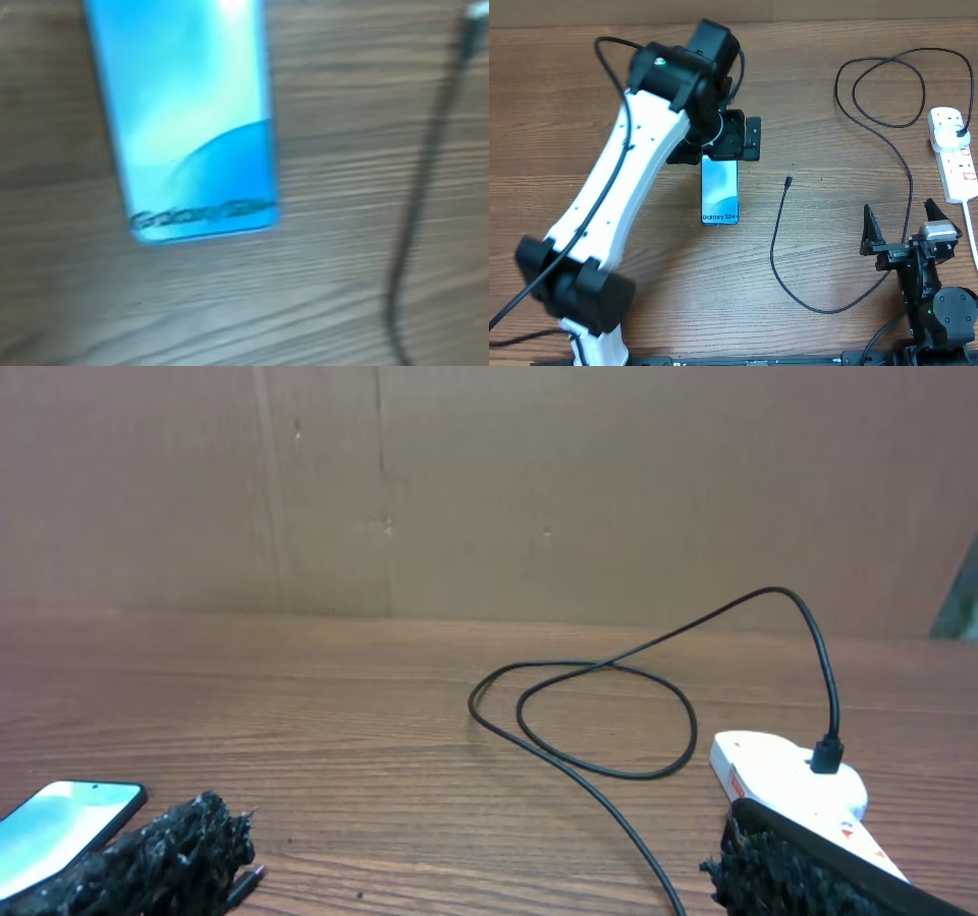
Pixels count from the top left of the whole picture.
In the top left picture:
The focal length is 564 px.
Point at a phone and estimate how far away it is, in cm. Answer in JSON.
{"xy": [179, 69], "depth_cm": 25.4}
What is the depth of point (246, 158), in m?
0.28
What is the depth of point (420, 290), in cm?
34.0
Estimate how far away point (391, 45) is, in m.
0.28
